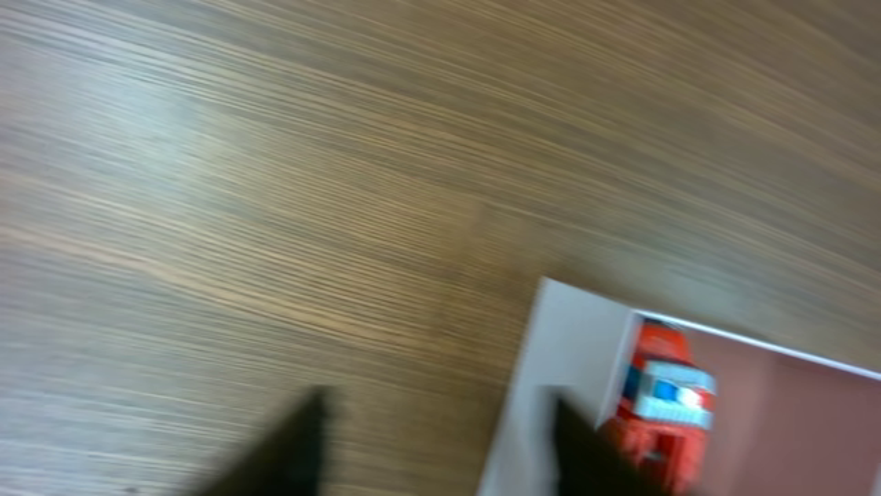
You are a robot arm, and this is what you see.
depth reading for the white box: 22.0 centimeters
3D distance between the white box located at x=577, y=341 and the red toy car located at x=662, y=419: 5.8 centimeters
